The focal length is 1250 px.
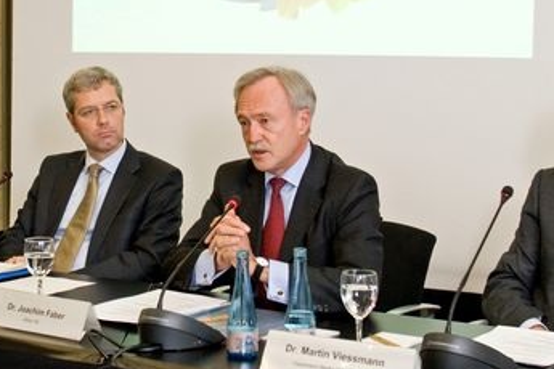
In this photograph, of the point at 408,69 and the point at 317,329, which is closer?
the point at 317,329

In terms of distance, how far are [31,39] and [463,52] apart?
2.15 meters

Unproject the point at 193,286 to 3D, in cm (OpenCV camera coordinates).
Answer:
(-22, 27, 331)

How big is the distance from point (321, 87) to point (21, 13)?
5.45 feet

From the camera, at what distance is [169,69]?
514cm

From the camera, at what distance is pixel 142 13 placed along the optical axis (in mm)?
5160

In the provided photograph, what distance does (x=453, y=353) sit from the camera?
83.8 inches

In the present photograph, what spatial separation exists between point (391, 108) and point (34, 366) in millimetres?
2366

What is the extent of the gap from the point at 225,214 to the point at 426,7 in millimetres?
1847

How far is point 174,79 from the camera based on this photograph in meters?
5.13

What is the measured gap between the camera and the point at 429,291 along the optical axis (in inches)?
179

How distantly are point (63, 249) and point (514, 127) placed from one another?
161 cm

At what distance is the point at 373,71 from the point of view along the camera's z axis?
4595 mm

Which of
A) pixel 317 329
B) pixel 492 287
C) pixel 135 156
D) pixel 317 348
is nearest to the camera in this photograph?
pixel 317 348

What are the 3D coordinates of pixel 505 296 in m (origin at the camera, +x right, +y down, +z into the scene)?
(0.58, 0.28, 3.17)

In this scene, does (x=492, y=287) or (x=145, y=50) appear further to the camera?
(x=145, y=50)

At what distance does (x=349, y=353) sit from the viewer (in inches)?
83.5

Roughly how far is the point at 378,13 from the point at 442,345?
2.58 m

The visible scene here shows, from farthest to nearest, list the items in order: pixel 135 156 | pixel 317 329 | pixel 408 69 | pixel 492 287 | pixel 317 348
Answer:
pixel 408 69 > pixel 135 156 > pixel 492 287 > pixel 317 329 > pixel 317 348

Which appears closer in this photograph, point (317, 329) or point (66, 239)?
point (317, 329)

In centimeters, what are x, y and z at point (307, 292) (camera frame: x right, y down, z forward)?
(6, 21, 246)

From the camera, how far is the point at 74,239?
3789 mm

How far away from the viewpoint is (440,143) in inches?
176
